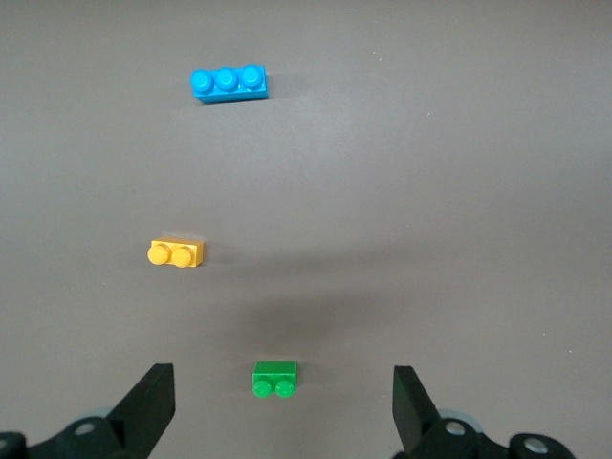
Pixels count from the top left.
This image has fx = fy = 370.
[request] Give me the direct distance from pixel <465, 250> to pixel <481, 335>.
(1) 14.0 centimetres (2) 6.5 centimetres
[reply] (1)
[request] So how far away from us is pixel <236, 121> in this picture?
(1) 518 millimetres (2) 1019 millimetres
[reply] (1)
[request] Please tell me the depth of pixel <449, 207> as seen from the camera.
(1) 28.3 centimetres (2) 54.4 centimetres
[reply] (2)
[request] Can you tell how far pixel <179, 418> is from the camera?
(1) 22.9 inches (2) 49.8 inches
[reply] (1)
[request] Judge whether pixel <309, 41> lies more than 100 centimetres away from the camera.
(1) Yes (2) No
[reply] (2)
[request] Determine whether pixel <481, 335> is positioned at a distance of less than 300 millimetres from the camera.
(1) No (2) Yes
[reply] (1)
